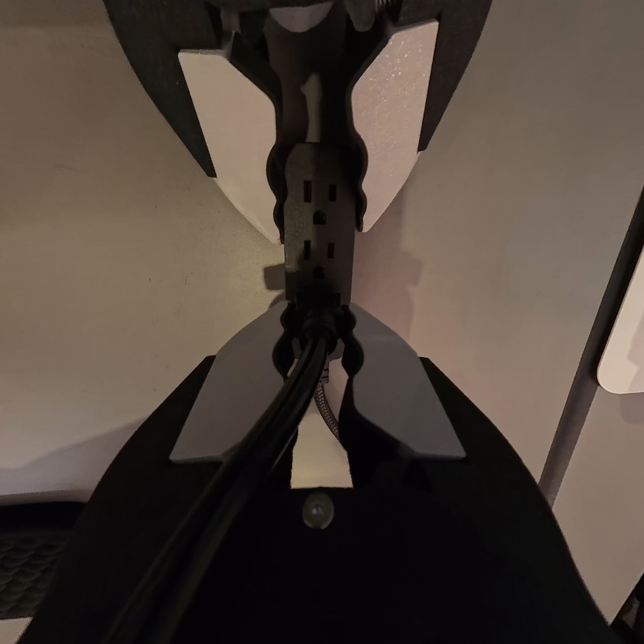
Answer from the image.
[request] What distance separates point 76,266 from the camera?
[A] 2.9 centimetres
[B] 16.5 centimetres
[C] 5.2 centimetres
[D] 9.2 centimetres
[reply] B
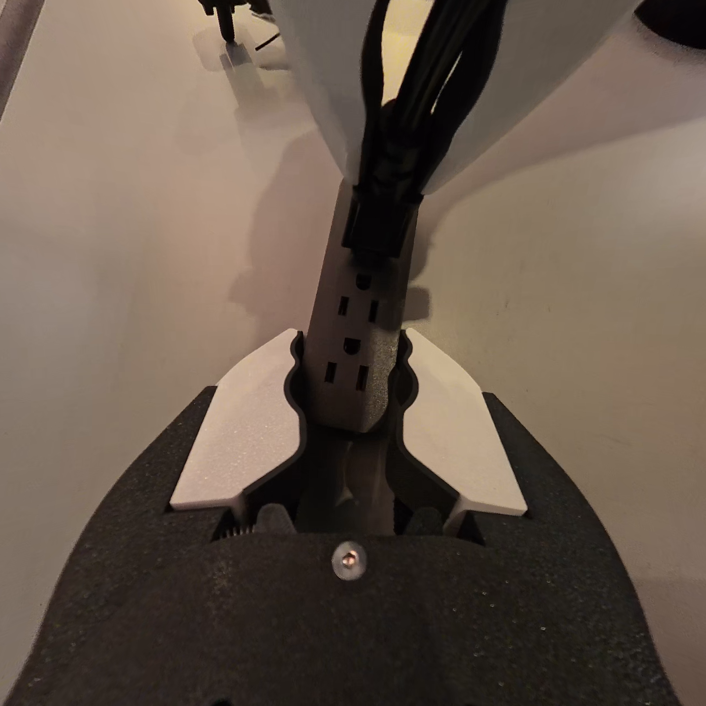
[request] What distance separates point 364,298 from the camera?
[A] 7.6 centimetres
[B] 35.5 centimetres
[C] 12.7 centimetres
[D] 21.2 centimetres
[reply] C
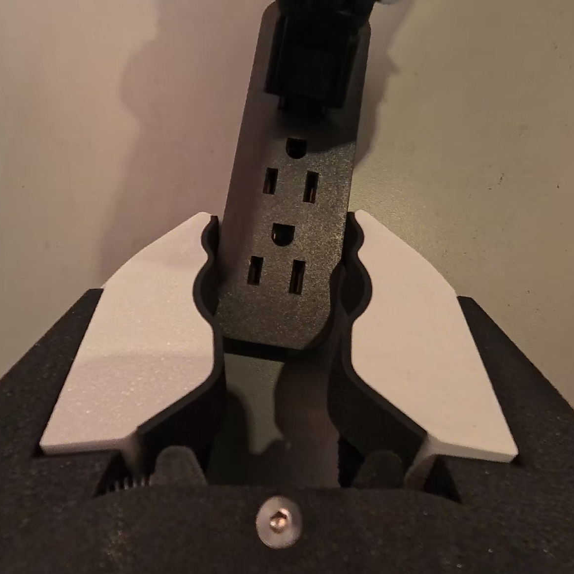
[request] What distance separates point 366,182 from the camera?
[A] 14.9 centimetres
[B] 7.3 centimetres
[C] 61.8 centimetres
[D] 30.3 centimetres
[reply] A
